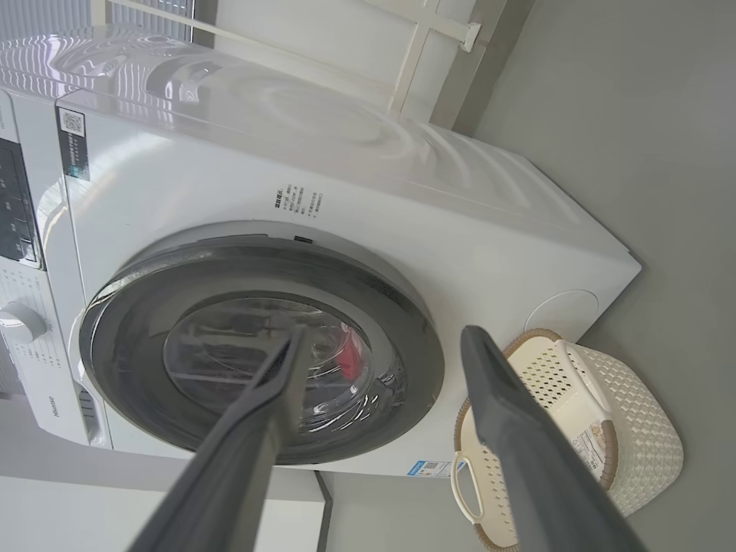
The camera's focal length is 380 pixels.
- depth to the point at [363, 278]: 41.1 cm
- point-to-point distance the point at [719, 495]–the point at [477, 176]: 49.7 cm
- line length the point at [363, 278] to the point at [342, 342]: 28.0 cm
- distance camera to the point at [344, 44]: 120.8 cm
